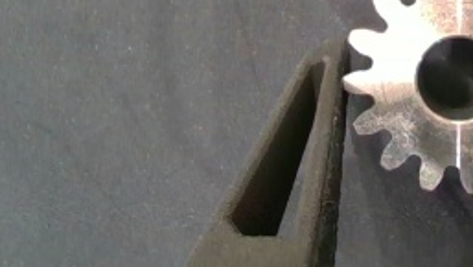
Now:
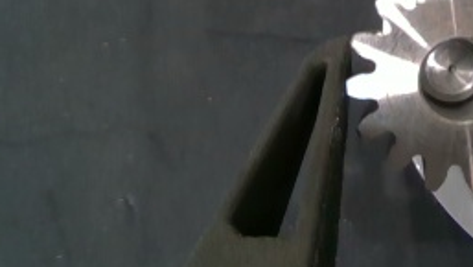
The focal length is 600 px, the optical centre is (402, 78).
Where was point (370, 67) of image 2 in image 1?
on the gripper
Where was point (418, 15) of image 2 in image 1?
moved
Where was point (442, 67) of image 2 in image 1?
moved
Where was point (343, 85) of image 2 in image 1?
on the gripper
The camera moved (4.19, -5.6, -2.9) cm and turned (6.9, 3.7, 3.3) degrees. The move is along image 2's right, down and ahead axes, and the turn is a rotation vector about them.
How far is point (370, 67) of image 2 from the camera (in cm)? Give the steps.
Same point in image 1: it moves with the camera, so can't triangulate
Depth by eye ≈ 12.3 cm
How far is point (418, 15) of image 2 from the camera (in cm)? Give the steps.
Same point in image 1: it moved, so can't triangulate
Depth by eye ≈ 11.0 cm
